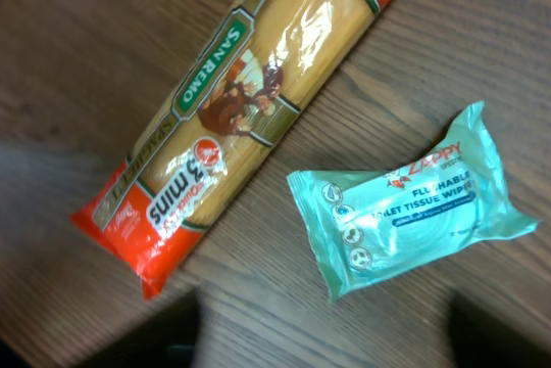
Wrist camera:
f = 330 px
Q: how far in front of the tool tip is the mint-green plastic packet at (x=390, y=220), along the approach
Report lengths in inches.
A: 3.7
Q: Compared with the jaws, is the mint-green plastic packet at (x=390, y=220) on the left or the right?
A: right
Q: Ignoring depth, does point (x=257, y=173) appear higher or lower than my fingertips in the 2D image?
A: higher
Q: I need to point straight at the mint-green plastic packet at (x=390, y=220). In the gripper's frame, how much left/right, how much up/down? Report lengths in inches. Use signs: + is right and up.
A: 1.5, -1.1
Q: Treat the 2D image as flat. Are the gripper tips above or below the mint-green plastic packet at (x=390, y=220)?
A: below
